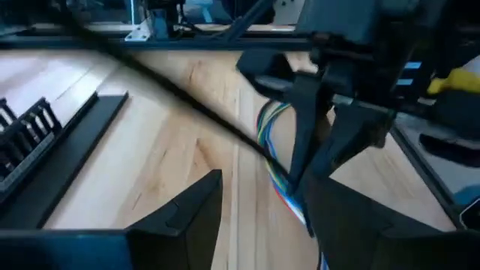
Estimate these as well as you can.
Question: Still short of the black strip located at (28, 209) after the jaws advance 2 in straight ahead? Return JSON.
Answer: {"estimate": true}

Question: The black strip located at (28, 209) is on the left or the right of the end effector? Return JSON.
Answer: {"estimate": "left"}

